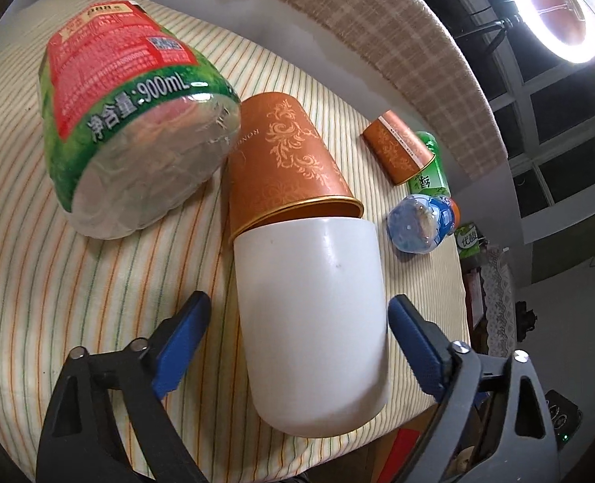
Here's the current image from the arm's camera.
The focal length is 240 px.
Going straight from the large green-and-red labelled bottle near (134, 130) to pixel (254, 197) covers 7 centimeters.
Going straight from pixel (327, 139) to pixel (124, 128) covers 22 centimeters.
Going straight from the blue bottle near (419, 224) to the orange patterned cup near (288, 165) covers 17 centimeters.
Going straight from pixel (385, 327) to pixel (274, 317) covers 5 centimeters.
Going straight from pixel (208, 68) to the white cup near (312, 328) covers 10 centimeters.
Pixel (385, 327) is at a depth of 10 centimeters.
